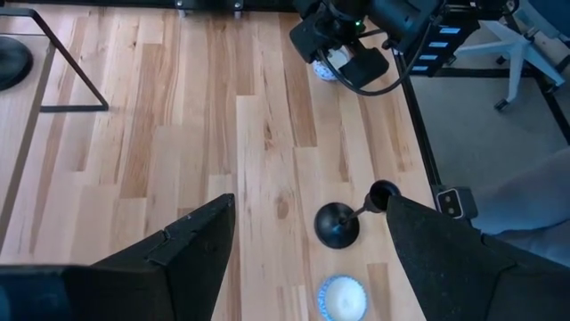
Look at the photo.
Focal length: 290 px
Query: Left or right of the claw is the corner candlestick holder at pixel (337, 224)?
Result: right
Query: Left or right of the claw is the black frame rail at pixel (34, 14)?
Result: left
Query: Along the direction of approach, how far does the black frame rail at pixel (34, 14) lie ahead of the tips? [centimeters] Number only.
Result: 24.6
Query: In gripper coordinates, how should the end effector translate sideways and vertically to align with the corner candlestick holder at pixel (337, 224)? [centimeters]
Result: 6.1 to the right / 17.0 down
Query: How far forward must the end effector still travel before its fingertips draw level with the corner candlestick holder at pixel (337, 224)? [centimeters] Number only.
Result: 26.7
